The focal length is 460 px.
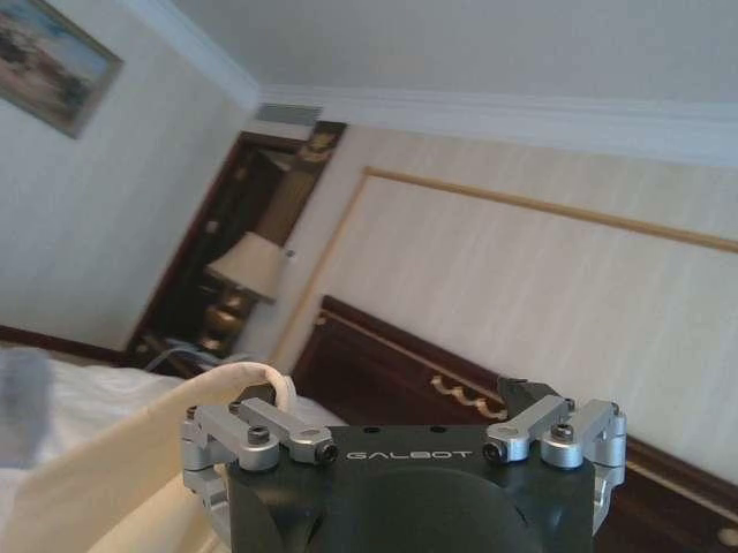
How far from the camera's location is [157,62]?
3.112 m

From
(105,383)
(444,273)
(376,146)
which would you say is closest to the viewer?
(105,383)

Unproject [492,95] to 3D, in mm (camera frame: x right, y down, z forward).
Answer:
(632, -976, 2360)

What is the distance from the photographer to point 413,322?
2.205 m

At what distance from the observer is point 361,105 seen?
2.961 m

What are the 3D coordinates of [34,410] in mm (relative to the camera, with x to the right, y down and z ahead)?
(-779, 297, 1039)

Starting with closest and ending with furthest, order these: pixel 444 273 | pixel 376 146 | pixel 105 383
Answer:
1. pixel 105 383
2. pixel 444 273
3. pixel 376 146

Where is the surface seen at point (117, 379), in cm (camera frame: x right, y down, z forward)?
(-87.0, 33.4, 154.4)

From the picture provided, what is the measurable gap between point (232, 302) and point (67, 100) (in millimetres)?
1671

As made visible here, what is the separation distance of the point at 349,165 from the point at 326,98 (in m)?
0.668

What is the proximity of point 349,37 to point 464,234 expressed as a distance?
126.6 centimetres

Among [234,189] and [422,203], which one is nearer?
[422,203]

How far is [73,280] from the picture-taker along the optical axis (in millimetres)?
3125

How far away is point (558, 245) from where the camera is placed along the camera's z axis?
195.4cm

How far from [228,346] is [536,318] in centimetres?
174.4

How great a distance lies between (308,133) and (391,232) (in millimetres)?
1182

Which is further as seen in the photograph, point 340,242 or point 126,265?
point 126,265

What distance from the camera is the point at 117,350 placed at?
349.5cm

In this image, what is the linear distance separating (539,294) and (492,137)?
2.943 ft

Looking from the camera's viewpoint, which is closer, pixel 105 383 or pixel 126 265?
pixel 105 383

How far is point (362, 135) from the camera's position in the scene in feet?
9.436

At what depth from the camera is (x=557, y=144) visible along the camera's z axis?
6.971 ft

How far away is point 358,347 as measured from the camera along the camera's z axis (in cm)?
228.0
